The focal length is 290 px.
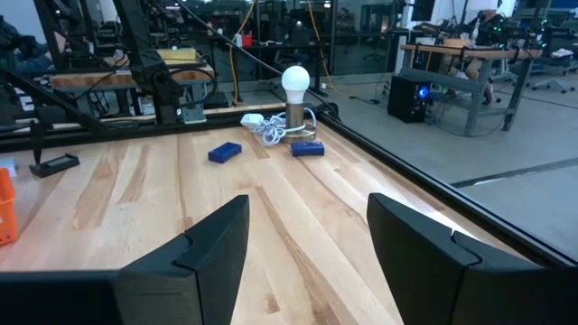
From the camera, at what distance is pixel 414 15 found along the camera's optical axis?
352.0 centimetres

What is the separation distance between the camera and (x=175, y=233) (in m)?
0.36

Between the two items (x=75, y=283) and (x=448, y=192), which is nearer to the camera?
(x=75, y=283)

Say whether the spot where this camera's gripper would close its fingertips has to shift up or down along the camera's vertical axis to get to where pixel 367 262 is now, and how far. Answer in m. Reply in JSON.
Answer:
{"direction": "down", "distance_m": 0.089}

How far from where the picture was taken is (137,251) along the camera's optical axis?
33.1cm

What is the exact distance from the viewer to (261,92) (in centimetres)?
425.0

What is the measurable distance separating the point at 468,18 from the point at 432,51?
59.2cm

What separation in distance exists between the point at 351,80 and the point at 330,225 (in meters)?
4.59

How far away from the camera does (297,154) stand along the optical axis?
1.858 ft

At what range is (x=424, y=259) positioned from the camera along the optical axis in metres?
0.07

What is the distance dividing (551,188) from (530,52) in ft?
4.99

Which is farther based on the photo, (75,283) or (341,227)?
(341,227)

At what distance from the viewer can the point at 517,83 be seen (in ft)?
9.92

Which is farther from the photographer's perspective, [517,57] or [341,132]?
[517,57]

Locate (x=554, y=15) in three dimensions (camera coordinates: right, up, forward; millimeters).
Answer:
(3139, 1733, 3461)

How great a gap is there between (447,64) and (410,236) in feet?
11.97

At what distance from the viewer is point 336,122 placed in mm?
723

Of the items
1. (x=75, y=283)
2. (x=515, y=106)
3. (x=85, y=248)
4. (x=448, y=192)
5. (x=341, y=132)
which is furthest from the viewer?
(x=515, y=106)

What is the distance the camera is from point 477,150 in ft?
8.72

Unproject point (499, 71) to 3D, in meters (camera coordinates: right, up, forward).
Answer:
(2.278, 0.977, 3.144)

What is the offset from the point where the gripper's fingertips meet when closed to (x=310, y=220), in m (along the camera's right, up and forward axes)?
(0.018, -0.057, 0.275)

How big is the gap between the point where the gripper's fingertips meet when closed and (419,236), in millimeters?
43

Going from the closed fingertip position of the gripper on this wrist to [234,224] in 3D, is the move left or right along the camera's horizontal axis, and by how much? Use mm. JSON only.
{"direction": "left", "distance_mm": 26}

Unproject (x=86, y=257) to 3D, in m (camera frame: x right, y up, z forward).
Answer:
(-0.222, -0.105, 0.322)

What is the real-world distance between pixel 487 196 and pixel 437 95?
1630mm

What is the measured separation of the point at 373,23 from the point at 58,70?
394.9cm

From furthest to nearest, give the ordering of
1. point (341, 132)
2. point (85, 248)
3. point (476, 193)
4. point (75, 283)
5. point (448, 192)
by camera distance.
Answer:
point (476, 193)
point (341, 132)
point (448, 192)
point (85, 248)
point (75, 283)
